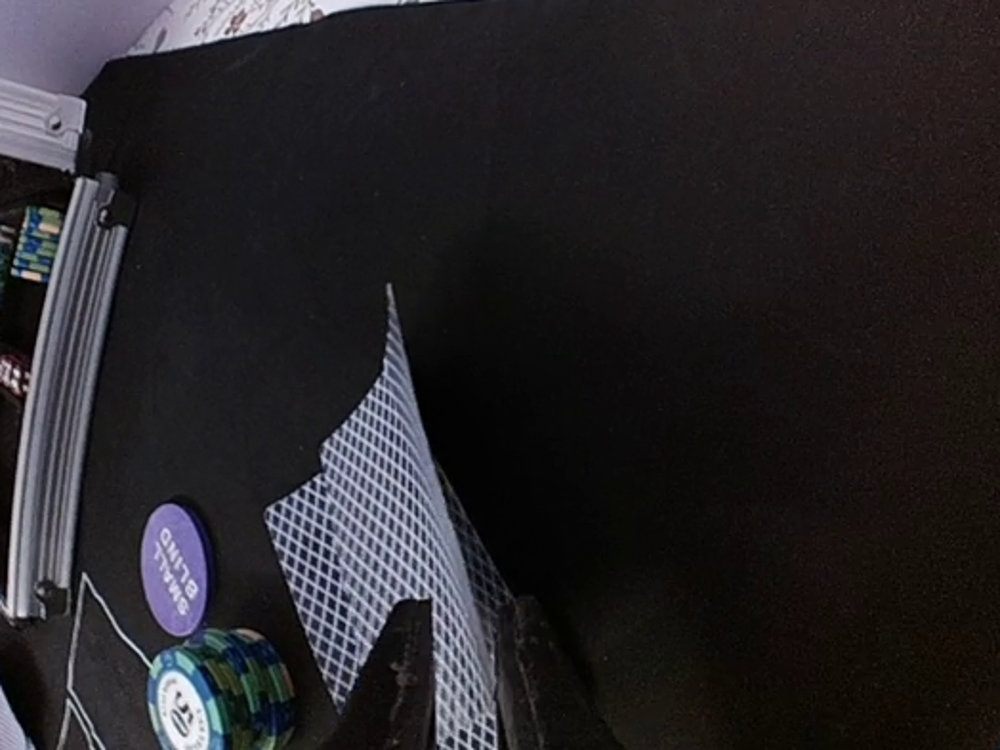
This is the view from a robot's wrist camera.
### In a straight line, how far is the purple button near (174, 567) from the fingertips? Answer in cm. Answer in JSON.
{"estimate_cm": 14.6}

### In which direction and by how much should the end effector translate sideways to align with the bowed card near (386, 485)? Answer in cm. Answer in JSON. Positive means right.
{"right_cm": -1.7}

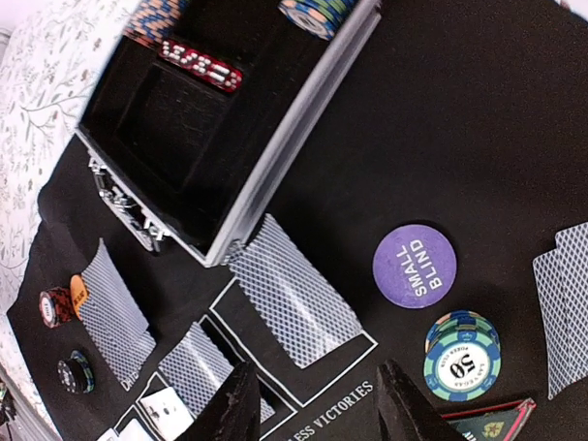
### In a straight line, how far is the open case near (194, 121) from the fingertips? Answer in cm. Answer in JSON.
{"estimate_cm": 19.6}

### In which direction and by how much should the end effector translate sideways to align with the purple SMALL BLIND disc near (415, 267)? Answer in cm. Answer in JSON. Positive means right.
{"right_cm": 5.5}

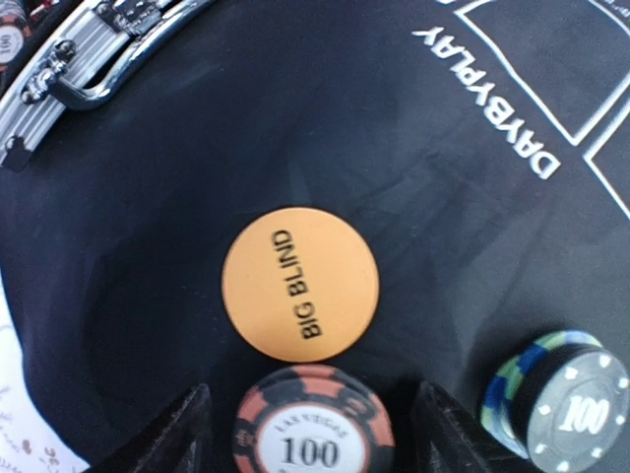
### In a straight line, how far is the orange BIG BLIND disc near (299, 285) from the fingertips? Answer in cm. Answer in JSON.
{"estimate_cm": 3.7}

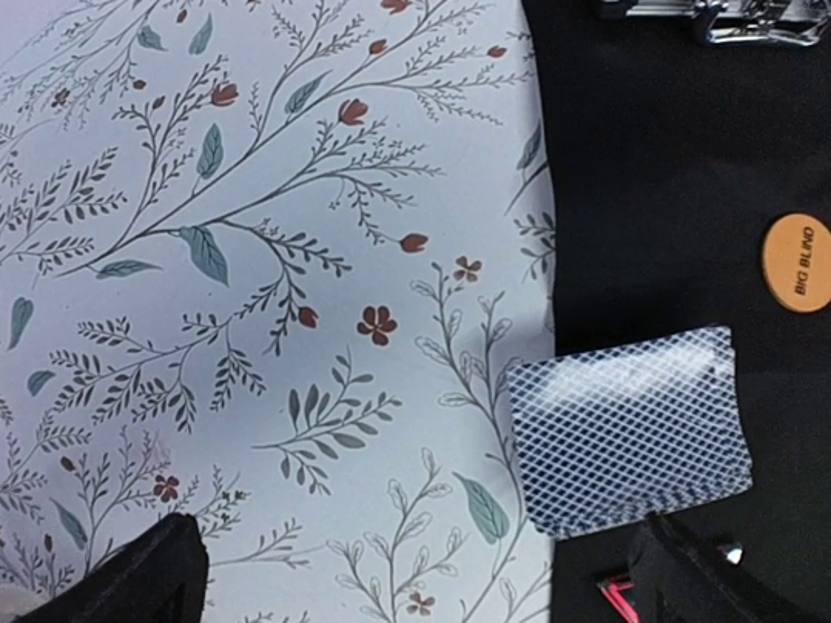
### In a straight line, how far is the deck near (629, 429) from the fingertips? Answer in cm. Answer in JSON.
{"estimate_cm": 12.2}

